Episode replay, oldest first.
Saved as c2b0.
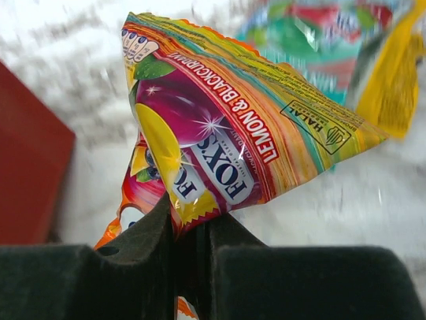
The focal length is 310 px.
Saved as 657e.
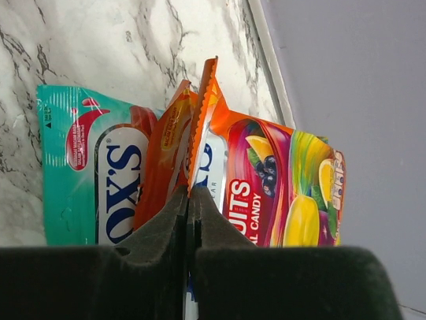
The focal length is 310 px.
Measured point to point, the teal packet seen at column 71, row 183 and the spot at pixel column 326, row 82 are 277 millimeters apart.
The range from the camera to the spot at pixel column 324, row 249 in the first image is 35 millimeters.
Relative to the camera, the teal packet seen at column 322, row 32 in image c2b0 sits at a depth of 244 millimeters.
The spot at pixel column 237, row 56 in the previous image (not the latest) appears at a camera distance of 134 millimeters.
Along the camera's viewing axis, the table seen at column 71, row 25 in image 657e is 180 millimeters out.
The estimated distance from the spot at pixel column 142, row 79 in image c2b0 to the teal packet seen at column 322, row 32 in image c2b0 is 178 millimeters.
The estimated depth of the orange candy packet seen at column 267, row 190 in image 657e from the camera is 182 millimeters.
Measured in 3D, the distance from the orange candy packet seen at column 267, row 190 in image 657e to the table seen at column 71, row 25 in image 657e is 152 millimeters.
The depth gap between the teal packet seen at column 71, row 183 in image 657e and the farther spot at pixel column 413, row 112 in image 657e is 136 millimeters.
